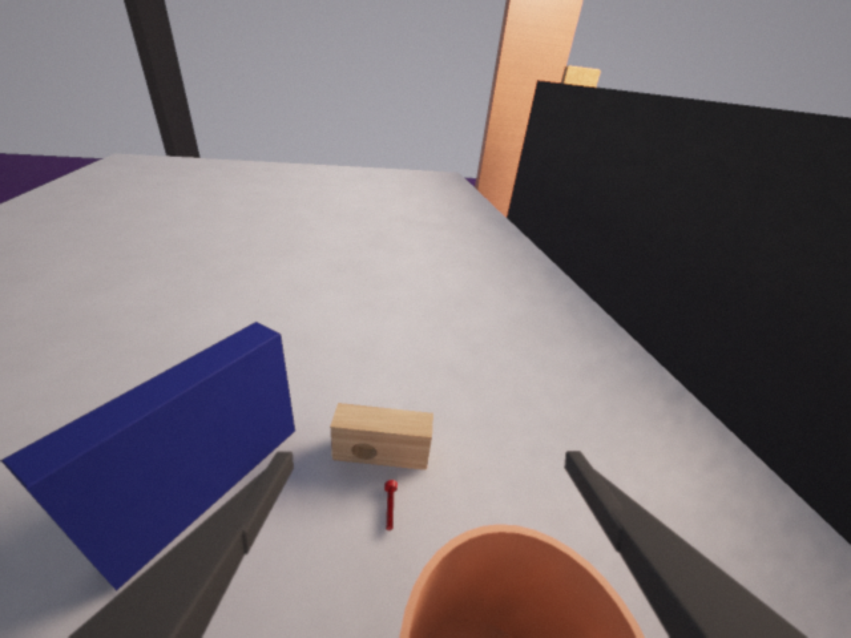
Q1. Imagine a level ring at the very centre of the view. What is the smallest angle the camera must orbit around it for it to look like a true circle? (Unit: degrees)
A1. About 56 degrees.

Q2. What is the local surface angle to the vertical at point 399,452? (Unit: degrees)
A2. About 0 degrees.

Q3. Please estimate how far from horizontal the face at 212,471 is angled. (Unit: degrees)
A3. About 90 degrees.

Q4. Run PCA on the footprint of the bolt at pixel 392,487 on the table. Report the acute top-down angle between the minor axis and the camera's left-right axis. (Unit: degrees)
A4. About 6 degrees.

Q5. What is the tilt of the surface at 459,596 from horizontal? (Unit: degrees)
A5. About 90 degrees.

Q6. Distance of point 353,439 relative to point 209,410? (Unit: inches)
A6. About 4 in.

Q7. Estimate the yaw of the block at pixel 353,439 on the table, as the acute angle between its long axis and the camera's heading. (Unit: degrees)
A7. About 89 degrees.

